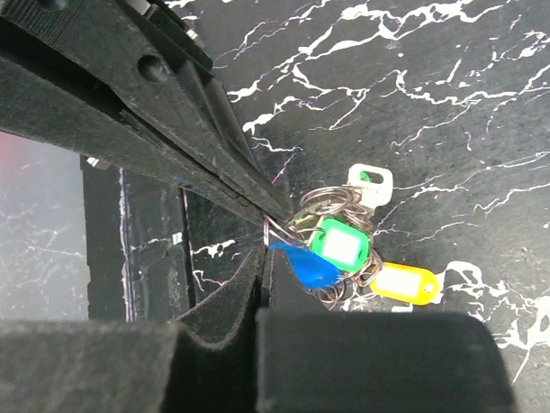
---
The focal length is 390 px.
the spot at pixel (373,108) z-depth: 28.7 centimeters
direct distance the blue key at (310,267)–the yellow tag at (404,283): 8.8 centimeters
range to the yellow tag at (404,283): 23.6 centimeters
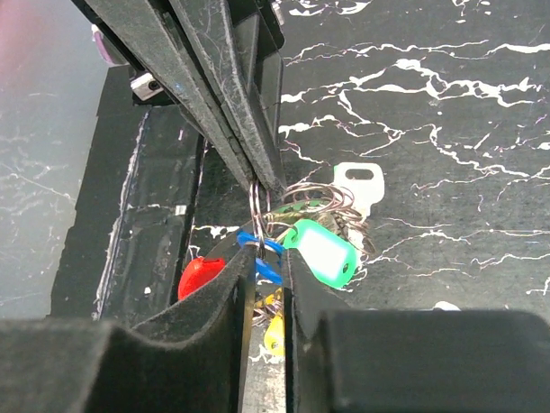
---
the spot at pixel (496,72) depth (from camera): 31.9 centimeters
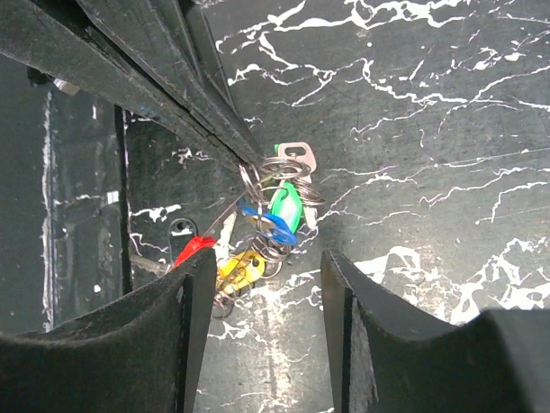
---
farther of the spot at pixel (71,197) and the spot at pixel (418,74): The spot at pixel (71,197)
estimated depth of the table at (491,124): 26.6 centimeters
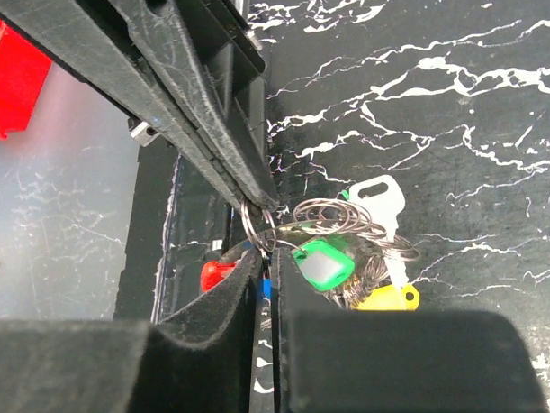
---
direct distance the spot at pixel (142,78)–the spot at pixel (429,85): 24.9 centimeters
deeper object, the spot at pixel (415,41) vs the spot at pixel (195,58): The spot at pixel (415,41)
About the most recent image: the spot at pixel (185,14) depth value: 15.8 centimeters
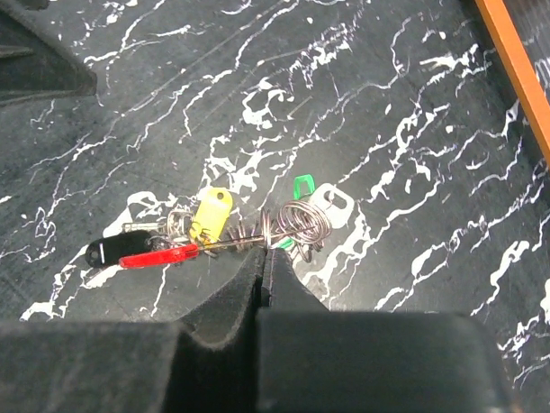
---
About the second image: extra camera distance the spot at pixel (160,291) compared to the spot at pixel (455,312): 29.6 centimeters
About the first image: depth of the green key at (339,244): 18.3 centimeters
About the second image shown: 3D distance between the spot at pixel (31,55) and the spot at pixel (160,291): 36.6 centimeters
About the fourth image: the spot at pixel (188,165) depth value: 40.7 centimeters
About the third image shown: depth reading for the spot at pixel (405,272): 26.3 centimeters
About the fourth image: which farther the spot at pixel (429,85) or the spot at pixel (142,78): The spot at pixel (429,85)
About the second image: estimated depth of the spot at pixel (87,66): 45.2 centimeters
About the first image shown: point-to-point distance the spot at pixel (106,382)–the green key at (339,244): 15.9 centimeters
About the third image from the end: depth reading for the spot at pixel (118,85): 13.2 centimeters
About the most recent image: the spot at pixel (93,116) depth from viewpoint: 29.9 centimeters
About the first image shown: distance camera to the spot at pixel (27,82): 11.3 centimeters
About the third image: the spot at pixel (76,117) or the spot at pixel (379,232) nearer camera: The spot at pixel (379,232)
